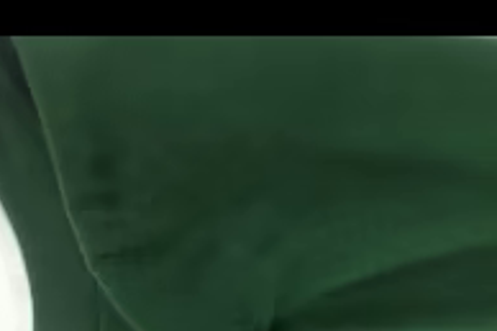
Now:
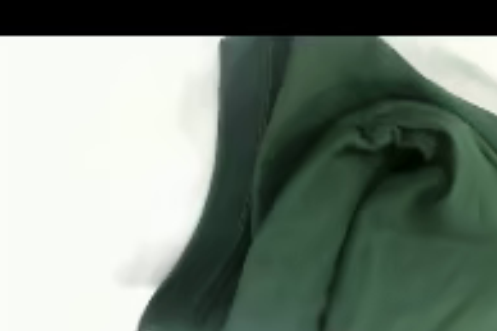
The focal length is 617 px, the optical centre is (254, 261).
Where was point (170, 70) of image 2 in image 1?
out of view
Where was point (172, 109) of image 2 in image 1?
out of view
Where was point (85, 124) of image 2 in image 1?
out of view
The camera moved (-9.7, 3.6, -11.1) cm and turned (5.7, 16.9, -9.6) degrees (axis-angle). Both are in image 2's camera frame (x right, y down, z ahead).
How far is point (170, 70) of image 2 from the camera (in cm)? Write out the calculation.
Same point in image 1: out of view, so can't triangulate
Estimated depth ≈ 26.3 cm
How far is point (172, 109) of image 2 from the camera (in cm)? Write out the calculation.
Same point in image 1: out of view, so can't triangulate
Estimated depth ≈ 27.2 cm
